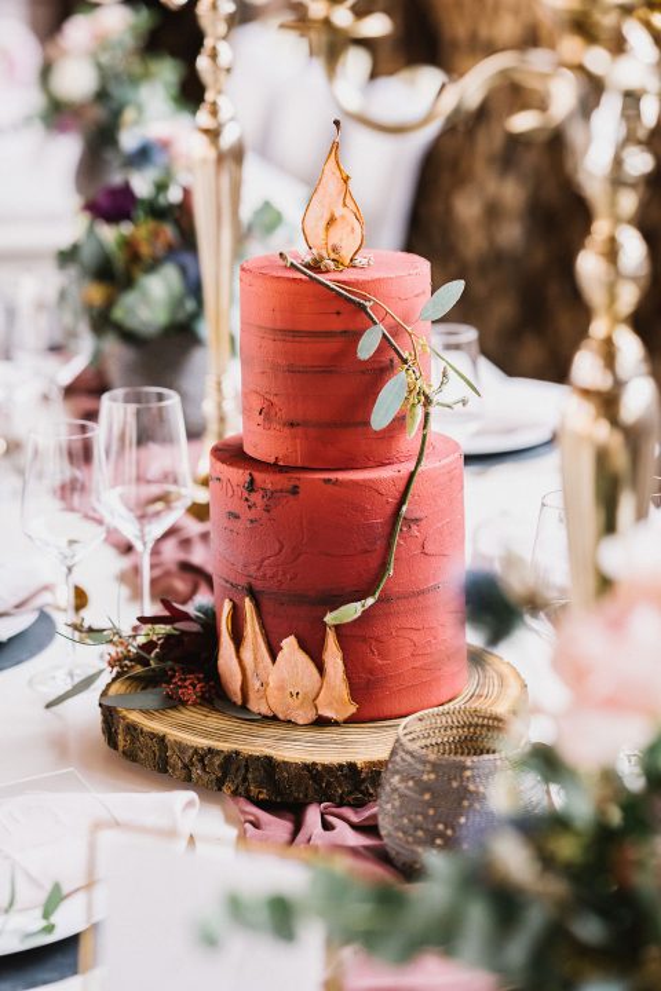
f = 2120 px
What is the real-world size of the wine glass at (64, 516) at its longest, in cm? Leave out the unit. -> 18.6
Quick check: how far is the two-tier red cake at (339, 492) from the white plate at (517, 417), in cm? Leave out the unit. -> 66.8
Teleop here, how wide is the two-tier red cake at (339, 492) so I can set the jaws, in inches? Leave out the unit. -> 6.2
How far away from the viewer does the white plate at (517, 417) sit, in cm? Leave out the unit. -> 194.0
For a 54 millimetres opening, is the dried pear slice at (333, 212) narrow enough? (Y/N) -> Y.
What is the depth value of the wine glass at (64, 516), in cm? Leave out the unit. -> 146.5
